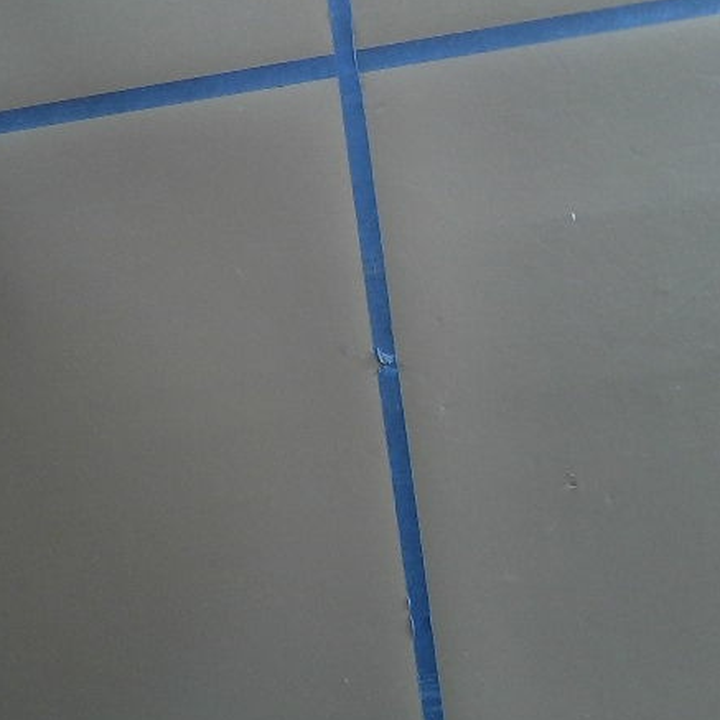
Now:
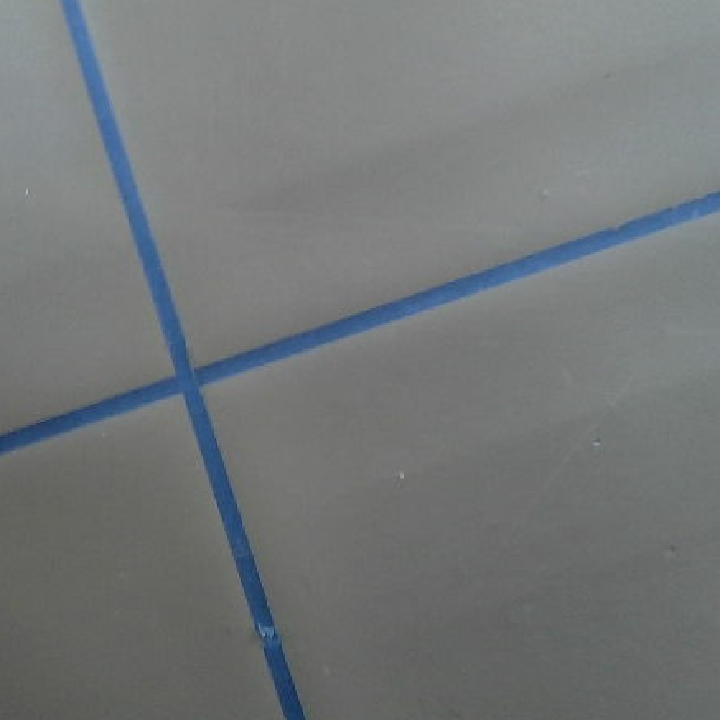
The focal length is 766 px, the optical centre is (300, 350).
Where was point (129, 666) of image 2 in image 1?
[230, 368]
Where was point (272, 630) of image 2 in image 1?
[392, 358]
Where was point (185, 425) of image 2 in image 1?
[335, 115]
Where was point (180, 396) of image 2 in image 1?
[334, 79]
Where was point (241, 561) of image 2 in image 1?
[371, 279]
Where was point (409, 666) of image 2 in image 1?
[532, 422]
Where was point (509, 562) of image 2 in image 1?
[671, 334]
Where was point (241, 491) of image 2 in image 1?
[385, 202]
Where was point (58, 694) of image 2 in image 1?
[151, 383]
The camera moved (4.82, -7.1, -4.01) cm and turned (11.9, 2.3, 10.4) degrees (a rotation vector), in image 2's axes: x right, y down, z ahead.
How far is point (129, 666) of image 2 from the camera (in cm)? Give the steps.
In image 1: (230, 368)
Lens distortion: small
Corrected for the turn = (230, 368) rotated by (-11.9, -2.3, -10.4) degrees = (216, 546)
Disparity in y = 546 - 666 = -120 px
Pixels from centre = 546 - 350 = 196 px
Depth = (focal length × move down - pixels from centre × move ahead) / disparity = (766 × (-7.1) - 196 × (-4.01)) / (-120) = (-5438.6 - (-785.96)) / (-120) = -4652.64 / (-120) = 38.8 cm
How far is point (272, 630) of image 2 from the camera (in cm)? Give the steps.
In image 1: (392, 358)
Lens distortion: small
Corrected for the turn = (392, 358) rotated by (-11.9, -2.3, -10.4) degrees = (377, 504)
Disparity in y = 504 - 630 = -126 px
Pixels from centre = 504 - 350 = 154 px
Depth = (focal length × move down - pixels from centre × move ahead) / disparity = (766 × (-7.1) - 154 × (-4.01)) / (-126) = (-5438.6 - (-617.54)) / (-126) = -4821.06 / (-126) = 38.3 cm
